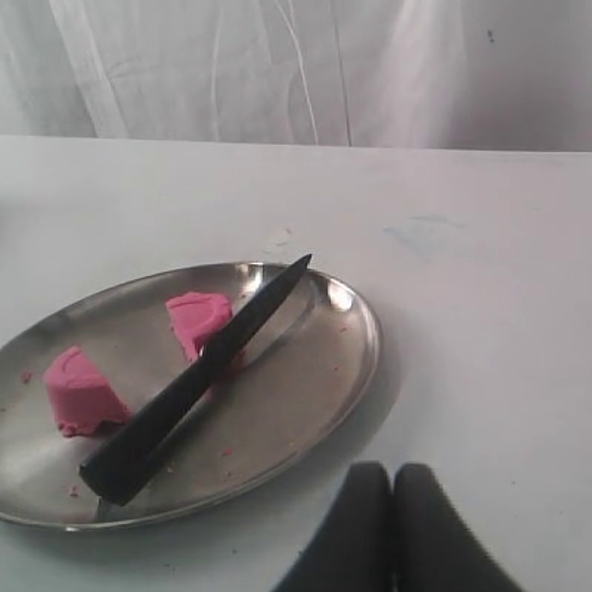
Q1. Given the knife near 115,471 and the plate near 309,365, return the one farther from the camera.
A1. The plate.

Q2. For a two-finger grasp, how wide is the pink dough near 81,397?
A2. ~34 millimeters.

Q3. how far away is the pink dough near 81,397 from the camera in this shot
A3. ~409 millimeters.

